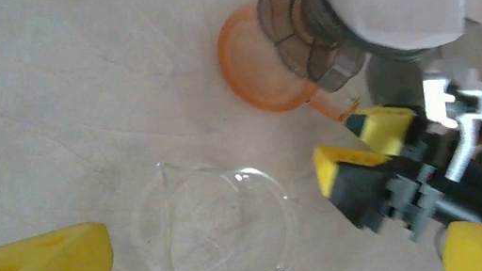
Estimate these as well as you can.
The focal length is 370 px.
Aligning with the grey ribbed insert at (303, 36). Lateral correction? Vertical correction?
right by 2.0 centimetres and up by 0.2 centimetres
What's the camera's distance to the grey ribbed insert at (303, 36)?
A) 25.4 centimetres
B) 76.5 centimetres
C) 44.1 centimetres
A) 25.4 centimetres
